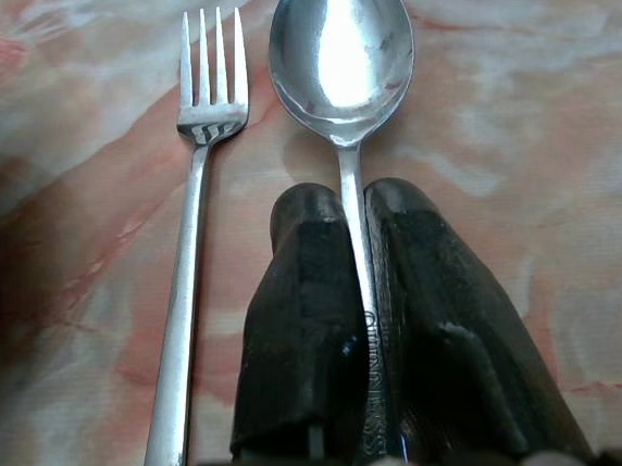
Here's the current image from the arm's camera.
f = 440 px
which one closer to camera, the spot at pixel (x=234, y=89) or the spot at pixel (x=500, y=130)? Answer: Measured from the camera, the closer of the spot at pixel (x=234, y=89) and the spot at pixel (x=500, y=130) is the spot at pixel (x=500, y=130).
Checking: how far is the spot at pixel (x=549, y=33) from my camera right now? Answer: From the look of it, the spot at pixel (x=549, y=33) is 158 mm from the camera.
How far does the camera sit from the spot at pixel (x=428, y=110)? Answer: Seen from the camera, the spot at pixel (x=428, y=110) lies at a depth of 140 mm.
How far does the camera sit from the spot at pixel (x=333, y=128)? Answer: Along the camera's viewing axis, the spot at pixel (x=333, y=128) is 131 mm out.
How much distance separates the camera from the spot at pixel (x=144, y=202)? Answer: The spot at pixel (x=144, y=202) appears at a camera distance of 130 mm.
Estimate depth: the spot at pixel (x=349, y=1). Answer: The z-distance from the camera to the spot at pixel (x=349, y=1) is 130 mm.
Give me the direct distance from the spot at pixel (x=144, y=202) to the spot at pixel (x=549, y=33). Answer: The distance separating the spot at pixel (x=144, y=202) and the spot at pixel (x=549, y=33) is roughly 153 mm.
